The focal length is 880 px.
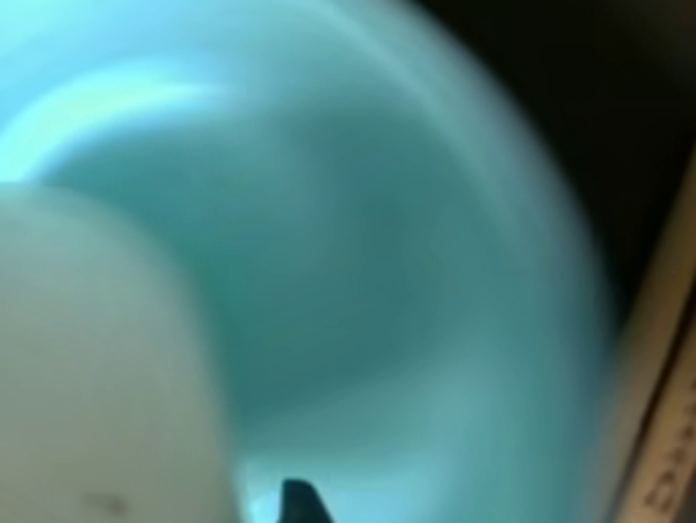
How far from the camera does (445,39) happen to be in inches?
5.30

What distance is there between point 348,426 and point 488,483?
0.02m

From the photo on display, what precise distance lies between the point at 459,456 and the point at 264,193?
1.97 inches

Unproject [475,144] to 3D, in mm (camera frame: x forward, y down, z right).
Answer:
(126, -16, 17)

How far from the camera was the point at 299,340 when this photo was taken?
5.56 inches

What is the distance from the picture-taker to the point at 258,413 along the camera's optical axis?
142 mm

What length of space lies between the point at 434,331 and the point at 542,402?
18mm

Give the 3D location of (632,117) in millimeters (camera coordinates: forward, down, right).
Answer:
(135, -21, 41)

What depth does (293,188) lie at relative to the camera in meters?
0.14

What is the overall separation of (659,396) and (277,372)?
58 mm

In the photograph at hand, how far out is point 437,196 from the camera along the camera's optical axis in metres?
0.13

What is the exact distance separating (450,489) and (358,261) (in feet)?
0.12

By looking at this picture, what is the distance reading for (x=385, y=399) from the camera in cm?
14.0

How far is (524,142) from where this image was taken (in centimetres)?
13.6

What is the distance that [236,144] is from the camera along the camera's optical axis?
0.443 feet

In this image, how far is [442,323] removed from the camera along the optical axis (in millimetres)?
135

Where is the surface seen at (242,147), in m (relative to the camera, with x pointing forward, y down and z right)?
(0.135, -0.018, -0.017)

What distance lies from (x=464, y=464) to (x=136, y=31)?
0.08m
